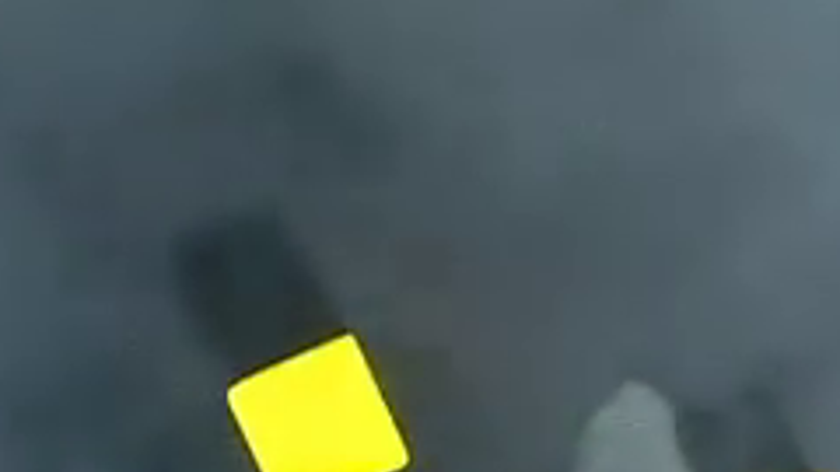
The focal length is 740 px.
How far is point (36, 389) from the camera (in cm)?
17.5
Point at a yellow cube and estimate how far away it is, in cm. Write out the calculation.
Pixel: (313, 421)
Edge pixels: (252, 456), (379, 397)
Size in the image = sqrt((379 - 252)^2 + (456 - 397)^2) = 140 px
Physical size: about 3.0 cm
Distance = focal length * physical size / size in the image = 740 * 3.0 / 140 = 15.9 cm
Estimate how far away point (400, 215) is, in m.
0.19
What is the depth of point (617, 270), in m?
0.19
